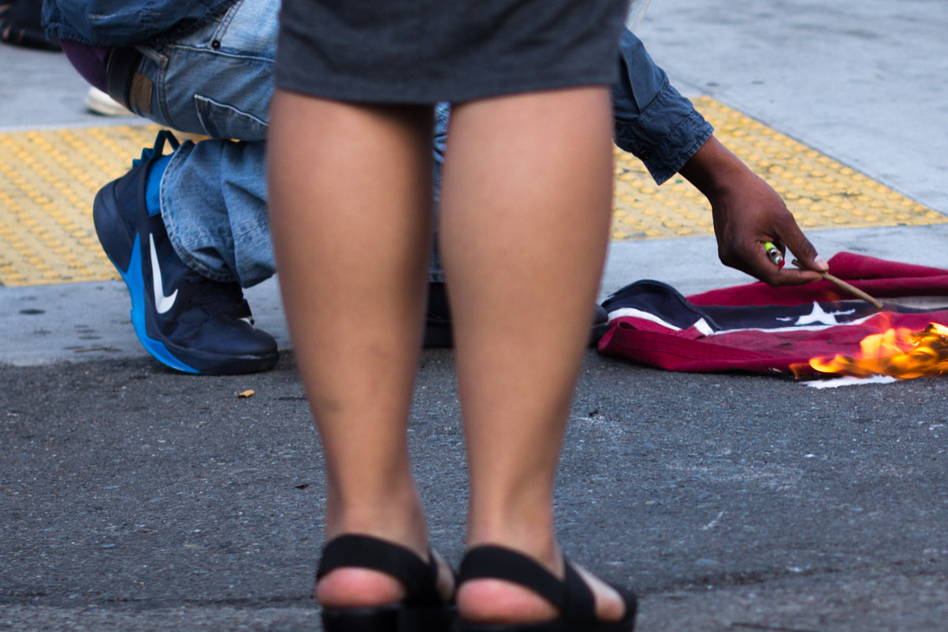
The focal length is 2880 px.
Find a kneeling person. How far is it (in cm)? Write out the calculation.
Location: (213, 57)
Endpoints: (46, 24), (788, 212)
Size in the image = sqrt((788 - 46)^2 + (212 - 24)^2) = 765 px
True size ≈ 85.5 cm
Distance from the camera = focal length * true size / size in the image = 2880 * 85.5 / 765 = 321.9 cm
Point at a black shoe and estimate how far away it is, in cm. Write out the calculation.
Location: (175, 289)
Endpoints: (110, 183), (232, 373)
Size in the image = sqrt((232 - 110)^2 + (373 - 183)^2) = 226 px
True size ≈ 25.8 cm
Distance from the camera = focal length * true size / size in the image = 2880 * 25.8 / 226 = 328.8 cm
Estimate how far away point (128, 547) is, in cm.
275.7
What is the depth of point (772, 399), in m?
3.144
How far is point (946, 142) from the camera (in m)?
4.257
